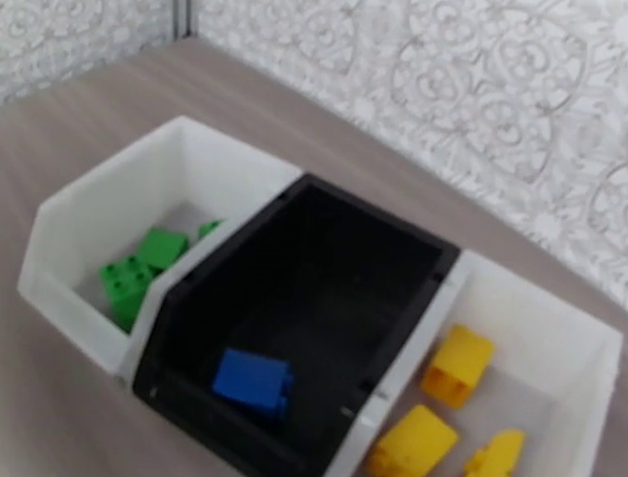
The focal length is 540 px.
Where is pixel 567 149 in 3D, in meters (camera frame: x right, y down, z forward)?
(0.228, -0.083, 0.433)

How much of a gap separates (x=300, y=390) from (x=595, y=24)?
366mm

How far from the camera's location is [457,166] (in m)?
0.535

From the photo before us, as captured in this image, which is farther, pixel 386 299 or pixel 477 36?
pixel 477 36

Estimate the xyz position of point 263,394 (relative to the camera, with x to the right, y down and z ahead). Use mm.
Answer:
(-29, 87, 289)

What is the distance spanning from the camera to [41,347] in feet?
1.079

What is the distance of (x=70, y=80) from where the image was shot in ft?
1.995

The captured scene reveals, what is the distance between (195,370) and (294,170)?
151 millimetres

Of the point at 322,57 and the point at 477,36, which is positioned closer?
the point at 477,36

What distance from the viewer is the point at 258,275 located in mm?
349

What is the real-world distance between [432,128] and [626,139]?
0.690 ft

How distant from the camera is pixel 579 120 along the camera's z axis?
0.412 meters

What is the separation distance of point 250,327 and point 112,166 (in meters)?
0.151

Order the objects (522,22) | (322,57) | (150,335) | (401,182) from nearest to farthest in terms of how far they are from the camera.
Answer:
(150,335), (522,22), (401,182), (322,57)

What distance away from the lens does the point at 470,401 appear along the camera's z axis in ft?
1.088

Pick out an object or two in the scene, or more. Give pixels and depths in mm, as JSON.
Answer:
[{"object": "containers", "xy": [367, 225], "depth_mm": 350}]

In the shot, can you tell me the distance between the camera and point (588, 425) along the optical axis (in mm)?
242

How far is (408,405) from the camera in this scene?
0.324m
